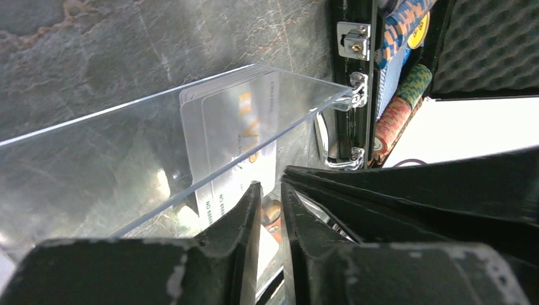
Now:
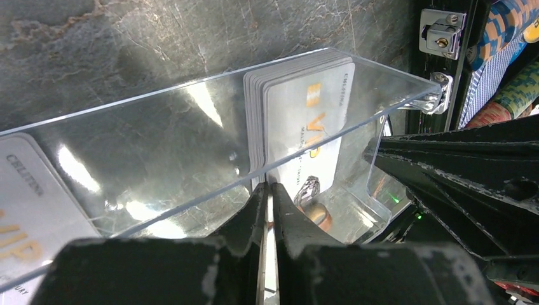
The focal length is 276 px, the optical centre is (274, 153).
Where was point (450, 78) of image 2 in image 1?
[366, 76]
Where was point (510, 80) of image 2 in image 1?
[405, 78]
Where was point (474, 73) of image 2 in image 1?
[381, 71]
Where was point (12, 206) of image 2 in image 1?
out of view
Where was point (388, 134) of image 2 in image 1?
[324, 129]
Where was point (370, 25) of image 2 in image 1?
[300, 35]
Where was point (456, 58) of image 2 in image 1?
[368, 60]
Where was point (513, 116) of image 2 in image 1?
[412, 106]
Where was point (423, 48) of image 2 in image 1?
[342, 53]
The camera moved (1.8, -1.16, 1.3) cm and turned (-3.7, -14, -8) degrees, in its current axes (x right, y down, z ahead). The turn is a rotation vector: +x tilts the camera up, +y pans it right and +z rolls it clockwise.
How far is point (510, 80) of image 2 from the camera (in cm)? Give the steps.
Match in image 1: (405, 78)
Lens distortion: small
Without the rotation = (405, 78) rotated by (3.7, 14, 8) degrees = (518, 72)
Parallax in x = 518 − 510 = 8 px, too small to triangulate
Estimated depth ≈ 28.7 cm
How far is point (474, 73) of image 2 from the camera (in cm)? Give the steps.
Match in image 1: (381, 71)
Lens distortion: small
Without the rotation = (381, 71) rotated by (3.7, 14, 8) degrees = (486, 61)
Parallax in x = 486 − 474 = 12 px
Pixels from centre = 486 − 274 = 212 px
Depth = (focal length × move right − pixels from centre × move ahead) ÷ parallax = (276 × 1.8 − 212 × 1.3) ÷ 12 = (496.8 − 275.6) ÷ 12 = 221.2 ÷ 12 = 18.4 cm
